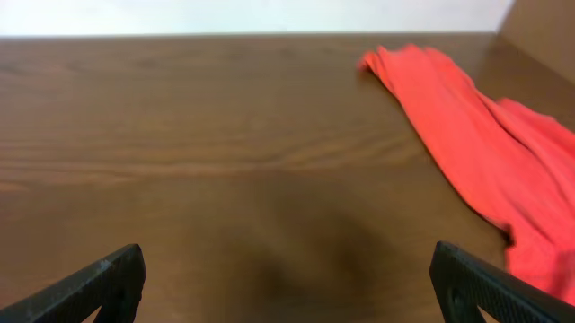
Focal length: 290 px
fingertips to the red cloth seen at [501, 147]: 367 mm
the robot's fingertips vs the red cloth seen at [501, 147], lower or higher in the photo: lower
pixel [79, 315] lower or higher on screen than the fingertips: lower
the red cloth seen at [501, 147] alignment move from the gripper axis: right: 260 mm; down: 59 mm
